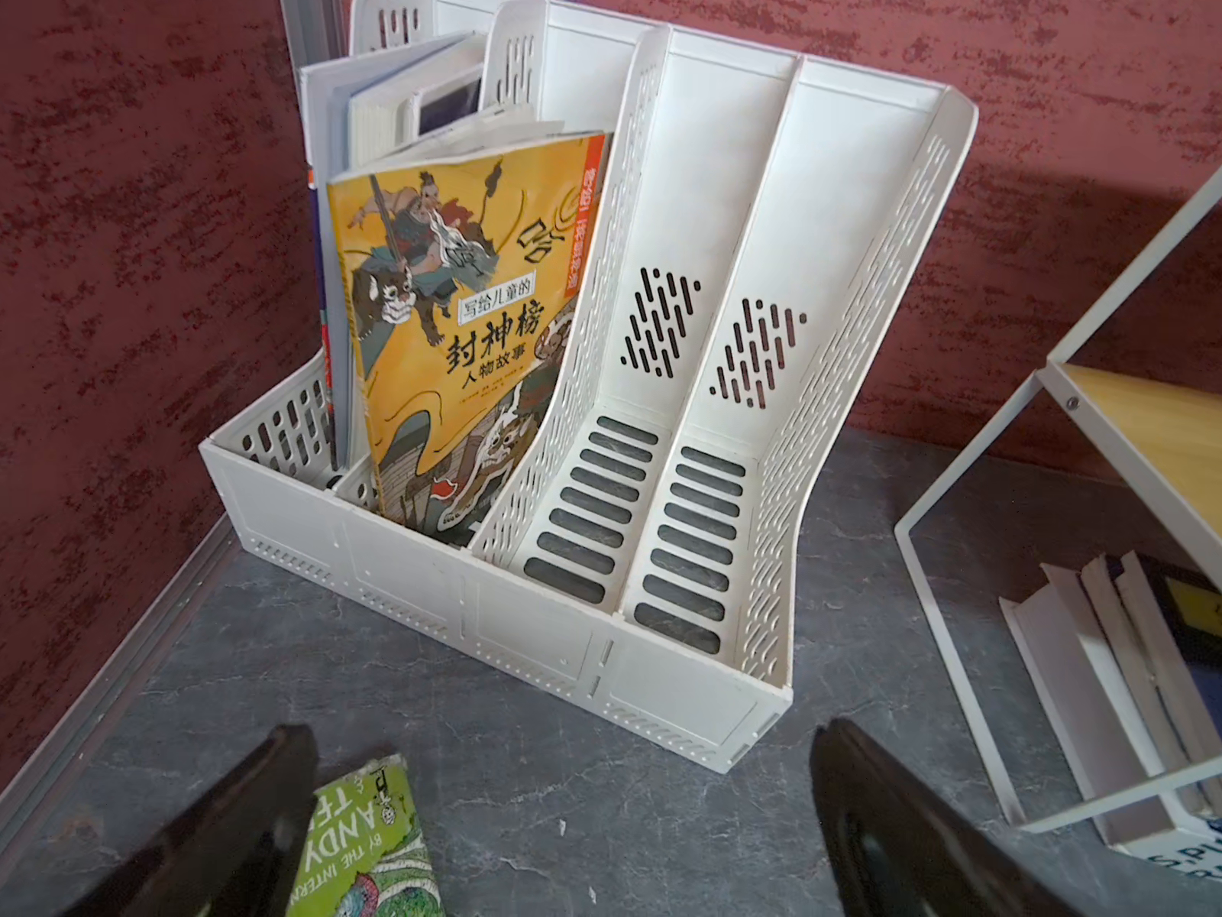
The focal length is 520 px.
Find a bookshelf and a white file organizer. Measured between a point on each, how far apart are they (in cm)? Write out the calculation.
Bookshelf: at (1173, 422), depth ≈ 28.6 cm
White file organizer: at (780, 173), depth ≈ 32.8 cm
Gap in the image plane ≈ 25.2 cm
Depth gap = 32.8 - 28.6 = 4.2 cm
Straight-line distance = √(gap in the image plane² + depth gap²) = √(25.2² + 4.2²) = 25.5 cm
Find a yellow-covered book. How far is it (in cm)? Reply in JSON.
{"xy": [460, 237], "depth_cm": 23.2}
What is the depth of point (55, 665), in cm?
29.3
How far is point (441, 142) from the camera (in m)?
0.223
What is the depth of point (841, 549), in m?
0.409
